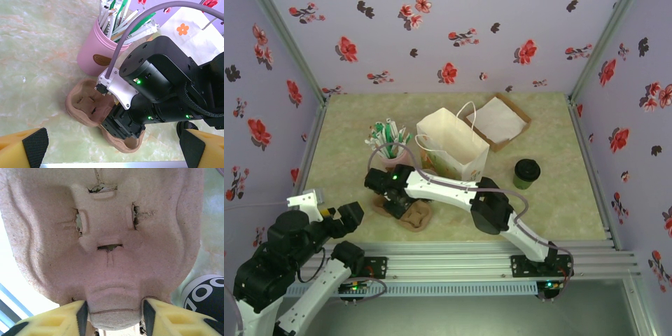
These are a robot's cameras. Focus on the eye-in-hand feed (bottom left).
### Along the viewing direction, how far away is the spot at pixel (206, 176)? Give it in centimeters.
Maybe 12.2cm.

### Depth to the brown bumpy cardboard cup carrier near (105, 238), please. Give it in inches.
Looks like 4.5in.

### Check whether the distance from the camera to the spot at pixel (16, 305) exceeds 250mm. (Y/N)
N

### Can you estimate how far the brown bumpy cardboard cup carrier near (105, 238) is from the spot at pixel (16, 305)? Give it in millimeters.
About 134mm.

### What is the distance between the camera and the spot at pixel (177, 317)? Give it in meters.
Roughly 0.071m.

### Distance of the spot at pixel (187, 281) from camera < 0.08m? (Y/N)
N

